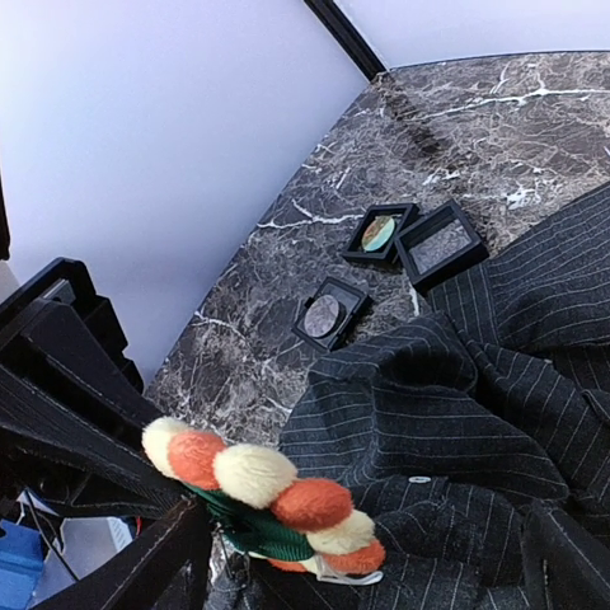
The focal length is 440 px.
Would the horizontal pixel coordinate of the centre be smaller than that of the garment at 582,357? yes
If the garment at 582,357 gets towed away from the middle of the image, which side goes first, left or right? right
